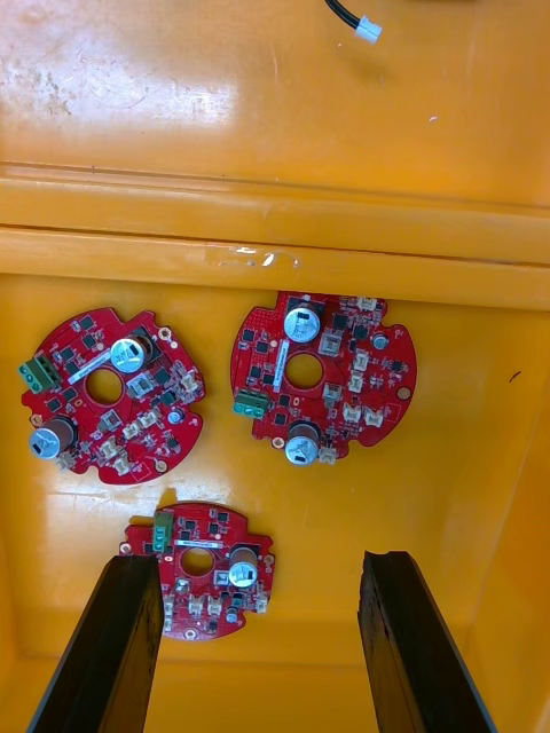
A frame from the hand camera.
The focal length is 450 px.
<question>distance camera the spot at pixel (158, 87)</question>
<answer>18.9 centimetres</answer>
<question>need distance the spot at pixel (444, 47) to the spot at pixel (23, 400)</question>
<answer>25.4 centimetres</answer>
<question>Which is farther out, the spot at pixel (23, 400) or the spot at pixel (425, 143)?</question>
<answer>the spot at pixel (23, 400)</answer>
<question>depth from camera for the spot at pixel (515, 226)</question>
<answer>14.6 centimetres</answer>
